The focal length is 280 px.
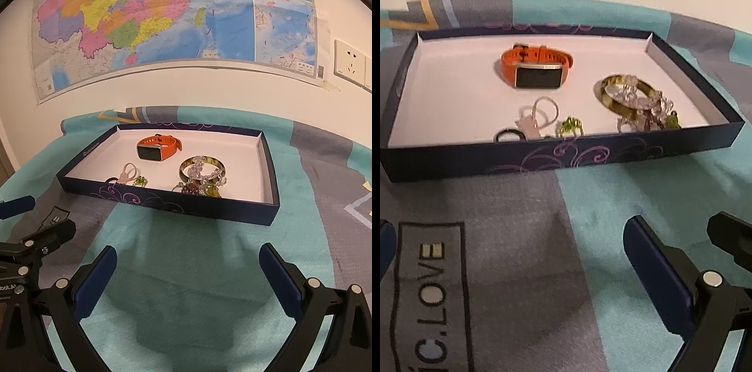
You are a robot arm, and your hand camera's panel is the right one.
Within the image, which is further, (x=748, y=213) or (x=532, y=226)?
(x=748, y=213)

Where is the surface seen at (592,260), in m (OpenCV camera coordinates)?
(0.016, 0.043, 0.159)

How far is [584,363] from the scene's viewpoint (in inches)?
4.81

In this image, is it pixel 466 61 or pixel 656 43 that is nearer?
pixel 466 61

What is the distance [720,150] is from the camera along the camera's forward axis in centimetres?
24.1

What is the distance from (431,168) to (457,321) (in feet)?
0.308

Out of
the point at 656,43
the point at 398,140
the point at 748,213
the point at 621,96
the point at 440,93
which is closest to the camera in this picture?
the point at 398,140

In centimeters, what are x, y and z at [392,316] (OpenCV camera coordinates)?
(-8.2, 7.1, 11.4)

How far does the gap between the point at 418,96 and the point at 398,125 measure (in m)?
0.057

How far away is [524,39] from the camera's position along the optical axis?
28.6cm

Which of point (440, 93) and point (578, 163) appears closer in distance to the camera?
point (578, 163)

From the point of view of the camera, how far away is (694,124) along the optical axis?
0.258 metres

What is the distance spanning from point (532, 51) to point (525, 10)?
0.112 m

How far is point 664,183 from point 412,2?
36.6cm

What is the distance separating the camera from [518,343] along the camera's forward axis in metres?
0.123

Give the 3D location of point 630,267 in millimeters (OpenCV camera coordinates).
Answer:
(39, 48, 160)

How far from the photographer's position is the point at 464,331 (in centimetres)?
12.0

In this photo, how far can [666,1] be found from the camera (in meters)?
0.369

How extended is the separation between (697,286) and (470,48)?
30.3 centimetres

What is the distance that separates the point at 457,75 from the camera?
0.797ft

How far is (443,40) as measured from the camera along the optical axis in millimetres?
257

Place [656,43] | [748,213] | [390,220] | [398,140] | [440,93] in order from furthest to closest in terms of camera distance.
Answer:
[656,43]
[440,93]
[748,213]
[398,140]
[390,220]

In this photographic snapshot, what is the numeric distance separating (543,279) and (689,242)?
100 millimetres
